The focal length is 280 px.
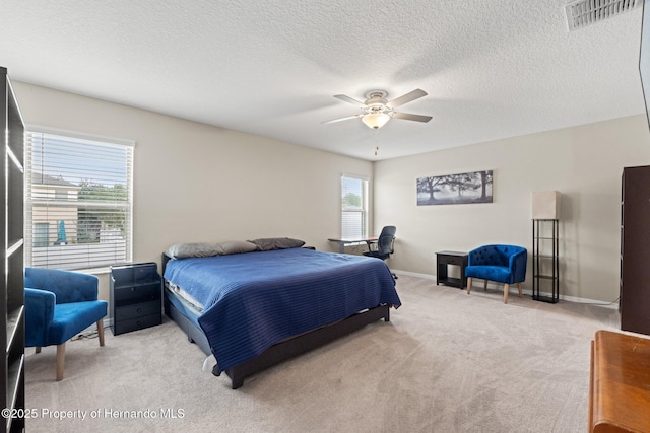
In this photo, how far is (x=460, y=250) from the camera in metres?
5.35

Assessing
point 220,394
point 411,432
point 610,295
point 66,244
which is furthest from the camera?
point 610,295

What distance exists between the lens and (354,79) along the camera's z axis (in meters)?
2.77

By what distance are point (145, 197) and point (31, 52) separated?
167 centimetres

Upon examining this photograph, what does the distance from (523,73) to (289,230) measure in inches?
153

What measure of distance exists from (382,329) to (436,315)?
0.87 m

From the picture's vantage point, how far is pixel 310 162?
5.51 meters

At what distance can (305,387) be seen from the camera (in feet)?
6.79

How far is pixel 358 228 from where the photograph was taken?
659 cm

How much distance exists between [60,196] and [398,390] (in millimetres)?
3834

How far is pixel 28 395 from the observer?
1.95 metres

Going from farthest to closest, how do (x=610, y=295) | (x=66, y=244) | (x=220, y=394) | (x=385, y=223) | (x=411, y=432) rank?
(x=385, y=223), (x=610, y=295), (x=66, y=244), (x=220, y=394), (x=411, y=432)

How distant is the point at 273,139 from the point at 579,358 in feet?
15.5

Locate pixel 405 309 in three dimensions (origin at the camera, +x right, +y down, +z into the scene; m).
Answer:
(1.08, 1.25, 3.80)

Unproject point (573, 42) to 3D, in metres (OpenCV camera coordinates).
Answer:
(1.91, -1.34, 2.18)

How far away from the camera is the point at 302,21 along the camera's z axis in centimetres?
198

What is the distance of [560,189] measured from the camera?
429cm

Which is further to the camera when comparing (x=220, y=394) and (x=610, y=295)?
(x=610, y=295)

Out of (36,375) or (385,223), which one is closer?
(36,375)

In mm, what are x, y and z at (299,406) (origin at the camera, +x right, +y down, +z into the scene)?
(-171, 1256, 1875)

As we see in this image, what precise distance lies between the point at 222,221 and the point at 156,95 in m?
1.86

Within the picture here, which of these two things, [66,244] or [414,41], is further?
[66,244]

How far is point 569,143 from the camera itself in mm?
4195
